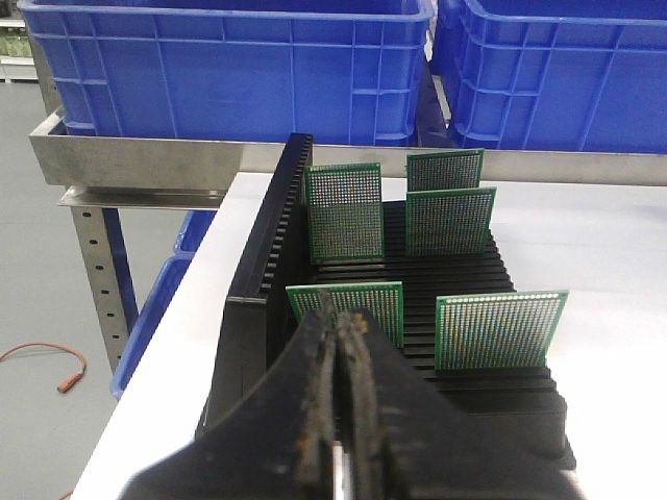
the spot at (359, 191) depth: 397 mm
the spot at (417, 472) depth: 55 mm
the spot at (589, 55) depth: 514 mm
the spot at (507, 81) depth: 537 mm
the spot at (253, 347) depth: 255 mm
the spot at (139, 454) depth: 291 mm
